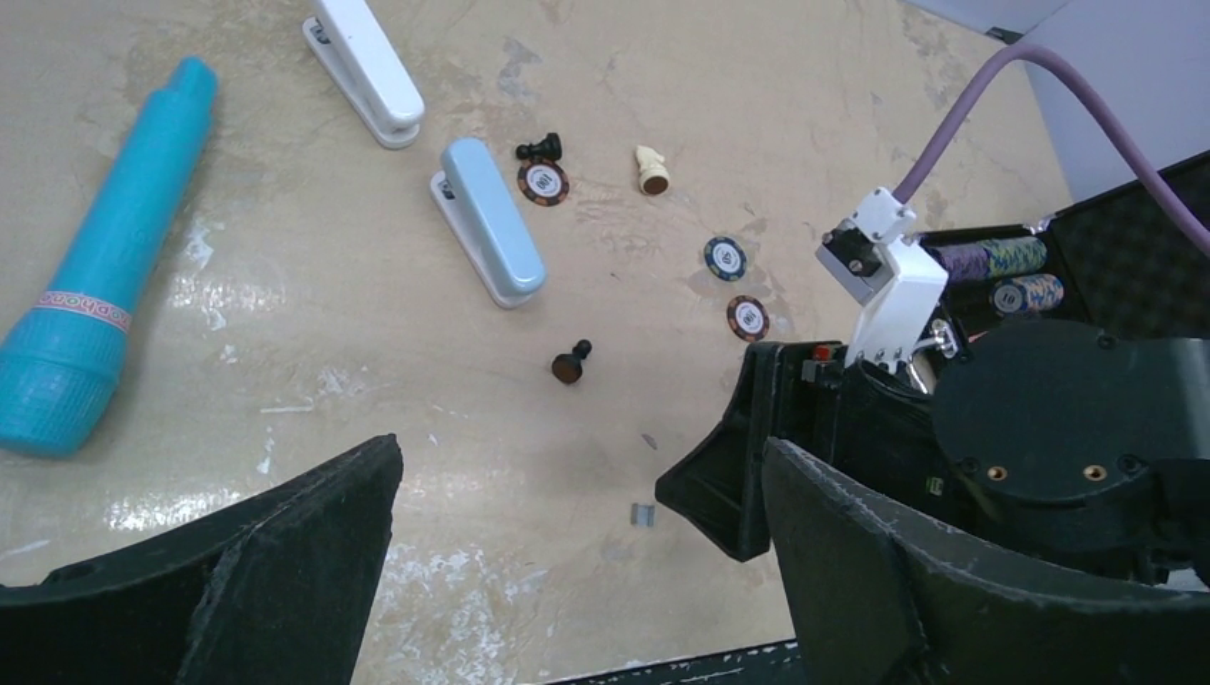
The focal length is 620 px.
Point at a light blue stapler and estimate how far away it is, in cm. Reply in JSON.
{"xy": [491, 220], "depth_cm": 37.8}
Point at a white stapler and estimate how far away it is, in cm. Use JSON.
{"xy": [364, 67], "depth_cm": 37.6}
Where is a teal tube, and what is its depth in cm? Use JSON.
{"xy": [106, 277], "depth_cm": 29.4}
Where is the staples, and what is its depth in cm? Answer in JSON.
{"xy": [644, 515], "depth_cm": 40.9}
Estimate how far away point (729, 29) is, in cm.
61.1
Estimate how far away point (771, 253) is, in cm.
53.5
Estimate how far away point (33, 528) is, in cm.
28.1
